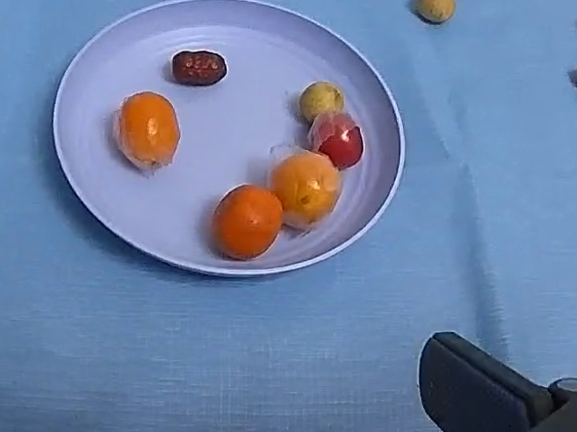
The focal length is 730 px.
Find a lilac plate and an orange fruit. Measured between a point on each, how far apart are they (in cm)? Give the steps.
Lilac plate: pixel (235, 121), depth: about 43.4 cm
Orange fruit: pixel (246, 221), depth: about 36.2 cm
Gap in the image plane: about 5.4 cm
Depth gap = 43.4 - 36.2 = 7.2 cm
Distance = sqrt(gap in the image plane^2 + depth gap^2) = sqrt(5.4^2 + 7.2^2) = 9.0 cm
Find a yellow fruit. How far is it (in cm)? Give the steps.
Pixel: (306, 177)
Opposite edges: (292, 153), (322, 218)
Size in the image = sqrt((322 - 292)^2 + (218 - 153)^2) = 72 px
True size: about 3.8 cm
Distance = focal length * true size / size in the image = 730 * 3.8 / 72 = 38.5 cm
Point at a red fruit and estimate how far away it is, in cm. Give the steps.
Pixel: (338, 138)
Opposite edges: (314, 120), (361, 155)
Size in the image = sqrt((361 - 314)^2 + (155 - 120)^2) = 59 px
True size: about 3.4 cm
Distance = focal length * true size / size in the image = 730 * 3.4 / 59 = 42.1 cm
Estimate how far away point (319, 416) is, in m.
0.336
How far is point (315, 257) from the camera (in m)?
0.361
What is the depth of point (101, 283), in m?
0.367
